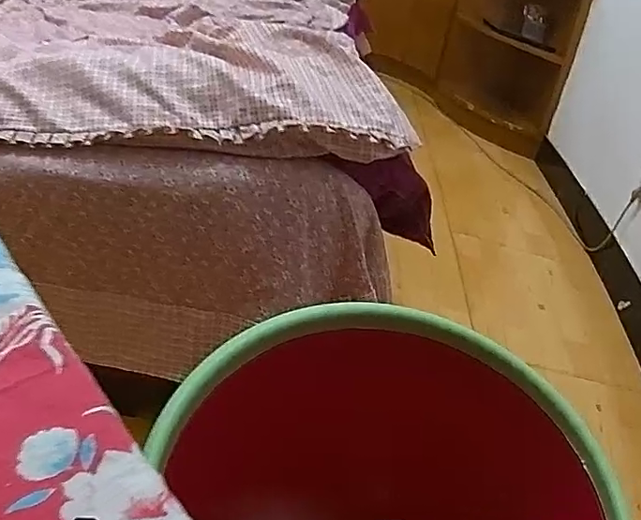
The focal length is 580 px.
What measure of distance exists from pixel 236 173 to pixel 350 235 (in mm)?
151

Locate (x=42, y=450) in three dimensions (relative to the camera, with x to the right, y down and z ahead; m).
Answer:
(-0.104, 0.068, 0.189)

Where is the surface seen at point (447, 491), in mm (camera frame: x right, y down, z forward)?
(89, 152, 361)

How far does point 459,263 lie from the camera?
4.800 feet

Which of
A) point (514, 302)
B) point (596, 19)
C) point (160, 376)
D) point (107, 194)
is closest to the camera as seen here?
point (107, 194)

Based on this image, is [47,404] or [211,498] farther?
[211,498]

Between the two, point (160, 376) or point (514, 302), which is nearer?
point (160, 376)

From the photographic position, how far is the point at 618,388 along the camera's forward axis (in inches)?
47.37

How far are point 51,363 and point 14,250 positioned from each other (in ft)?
1.614

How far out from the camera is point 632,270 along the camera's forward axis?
1.451m

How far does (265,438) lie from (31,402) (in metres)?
0.159

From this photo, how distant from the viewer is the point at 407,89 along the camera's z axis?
2.662 m

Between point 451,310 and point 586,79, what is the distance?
48.41 inches

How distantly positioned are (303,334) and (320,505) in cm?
16.4

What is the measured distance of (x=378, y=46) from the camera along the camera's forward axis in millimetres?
2719

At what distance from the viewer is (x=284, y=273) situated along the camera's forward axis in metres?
0.666

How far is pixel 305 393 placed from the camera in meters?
0.325

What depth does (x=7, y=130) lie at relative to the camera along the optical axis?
0.611 meters

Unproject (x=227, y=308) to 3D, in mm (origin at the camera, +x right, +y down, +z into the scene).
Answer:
(-110, 57, 676)

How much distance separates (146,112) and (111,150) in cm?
5.8

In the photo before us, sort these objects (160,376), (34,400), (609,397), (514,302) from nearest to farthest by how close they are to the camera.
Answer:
(34,400)
(160,376)
(609,397)
(514,302)

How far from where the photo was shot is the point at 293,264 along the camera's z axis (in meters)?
0.665

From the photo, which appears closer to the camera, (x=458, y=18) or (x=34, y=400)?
(x=34, y=400)
